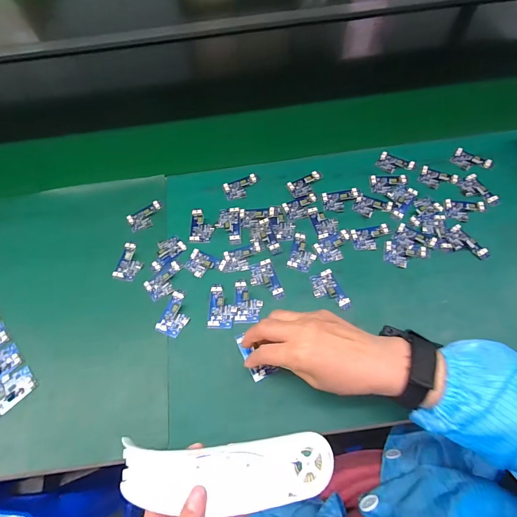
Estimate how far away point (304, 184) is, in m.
0.51
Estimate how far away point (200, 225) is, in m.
0.49
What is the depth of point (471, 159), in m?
0.52
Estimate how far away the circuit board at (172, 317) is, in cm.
42.5
